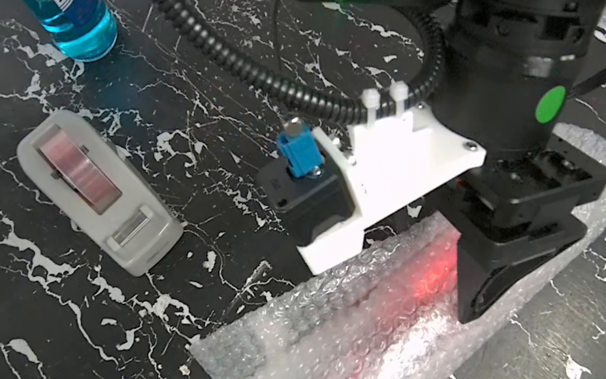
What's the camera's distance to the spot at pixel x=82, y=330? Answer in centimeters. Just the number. 32.6
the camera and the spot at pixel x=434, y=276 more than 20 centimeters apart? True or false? true
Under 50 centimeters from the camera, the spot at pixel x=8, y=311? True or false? true
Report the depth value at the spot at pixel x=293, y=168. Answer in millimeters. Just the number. 184
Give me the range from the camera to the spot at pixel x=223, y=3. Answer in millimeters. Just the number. 428
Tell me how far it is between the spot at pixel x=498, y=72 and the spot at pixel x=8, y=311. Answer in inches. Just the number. 14.3
